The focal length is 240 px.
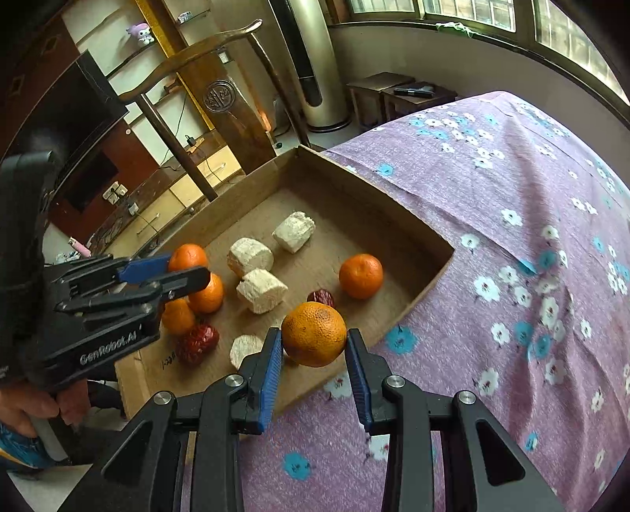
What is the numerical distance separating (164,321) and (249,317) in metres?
0.08

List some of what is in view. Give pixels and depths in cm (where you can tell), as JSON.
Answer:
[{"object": "orange", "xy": [314, 333], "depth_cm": 10.7}, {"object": "television", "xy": [78, 130]}, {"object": "purple cloth", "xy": [512, 221], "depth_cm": 18.5}]

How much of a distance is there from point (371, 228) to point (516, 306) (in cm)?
15.2

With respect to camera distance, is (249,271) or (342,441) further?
(249,271)

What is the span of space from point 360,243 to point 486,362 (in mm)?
148

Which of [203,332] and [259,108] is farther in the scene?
[259,108]

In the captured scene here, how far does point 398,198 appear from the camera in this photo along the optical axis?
0.23 metres

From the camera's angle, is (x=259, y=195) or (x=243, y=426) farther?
(x=259, y=195)

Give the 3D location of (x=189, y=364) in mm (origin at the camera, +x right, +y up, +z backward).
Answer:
(-112, -86, -190)

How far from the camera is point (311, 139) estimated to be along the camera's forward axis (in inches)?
65.65

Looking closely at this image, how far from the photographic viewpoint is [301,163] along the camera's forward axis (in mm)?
256

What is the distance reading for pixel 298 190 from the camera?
0.852 feet

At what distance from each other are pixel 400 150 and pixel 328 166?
0.367ft

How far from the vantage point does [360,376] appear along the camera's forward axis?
0.08m

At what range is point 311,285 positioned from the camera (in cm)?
20.1

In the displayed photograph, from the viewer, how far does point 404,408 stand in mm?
62

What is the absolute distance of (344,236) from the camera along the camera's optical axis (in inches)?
8.50

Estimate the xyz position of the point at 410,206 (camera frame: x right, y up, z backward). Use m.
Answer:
(0.101, 0.065, -0.226)
